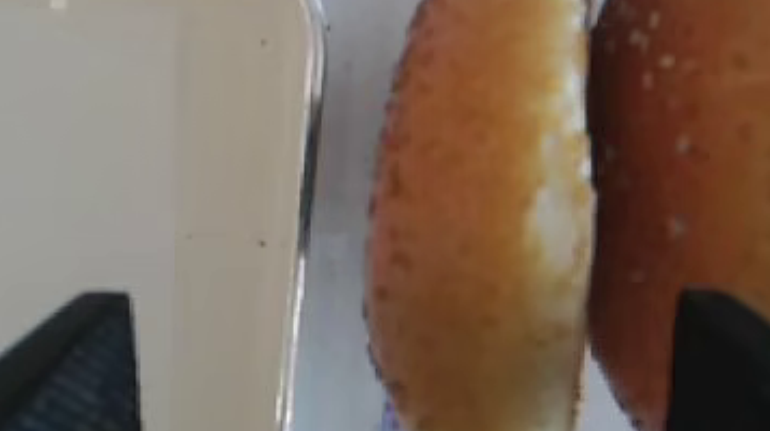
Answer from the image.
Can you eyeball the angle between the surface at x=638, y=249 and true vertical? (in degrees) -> approx. 31 deg
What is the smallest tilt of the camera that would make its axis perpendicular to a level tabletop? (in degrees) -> approx. 12 deg
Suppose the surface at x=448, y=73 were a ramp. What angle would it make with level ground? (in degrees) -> approx. 54 deg
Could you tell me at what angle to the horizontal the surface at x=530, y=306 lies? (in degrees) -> approx. 20 deg
